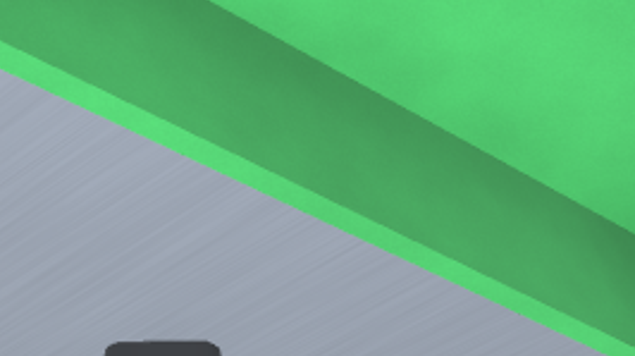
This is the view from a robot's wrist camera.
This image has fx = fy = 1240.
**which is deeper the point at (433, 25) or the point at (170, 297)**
the point at (170, 297)

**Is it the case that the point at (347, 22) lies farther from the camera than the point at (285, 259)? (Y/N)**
N

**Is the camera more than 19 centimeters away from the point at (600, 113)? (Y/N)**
Y

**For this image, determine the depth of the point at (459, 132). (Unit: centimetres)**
32.5 centimeters

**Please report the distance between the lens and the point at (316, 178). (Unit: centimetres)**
27.4 centimeters

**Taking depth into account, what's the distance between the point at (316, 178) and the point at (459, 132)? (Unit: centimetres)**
6.4 centimeters

